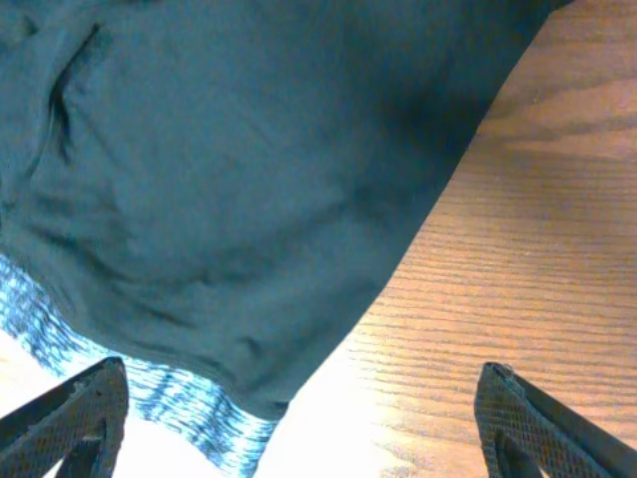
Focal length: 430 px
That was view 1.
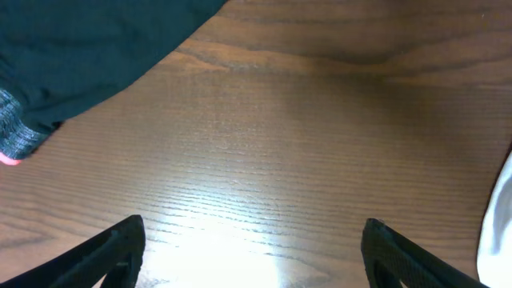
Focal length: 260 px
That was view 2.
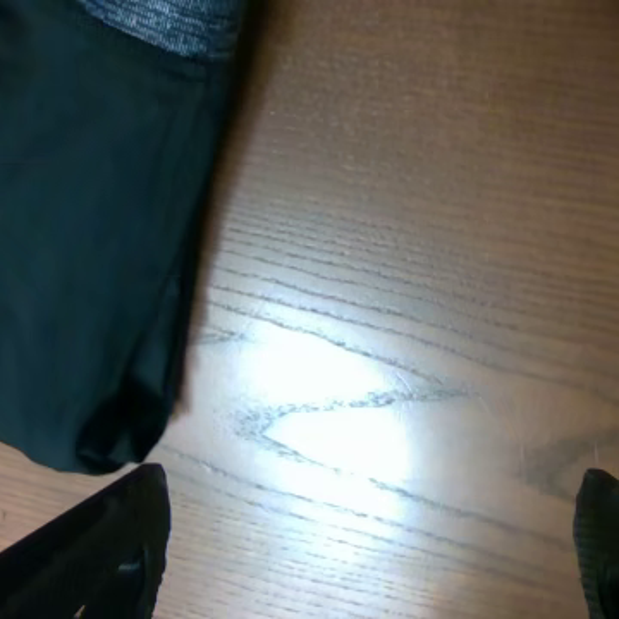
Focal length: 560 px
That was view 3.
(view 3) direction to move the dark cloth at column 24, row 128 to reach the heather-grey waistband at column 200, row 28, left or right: right
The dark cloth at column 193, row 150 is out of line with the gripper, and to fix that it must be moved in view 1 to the right.
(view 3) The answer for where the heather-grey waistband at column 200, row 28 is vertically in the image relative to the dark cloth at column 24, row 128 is up.
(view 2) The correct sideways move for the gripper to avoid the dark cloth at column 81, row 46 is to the right.
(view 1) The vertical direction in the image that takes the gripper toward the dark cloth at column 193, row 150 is up.
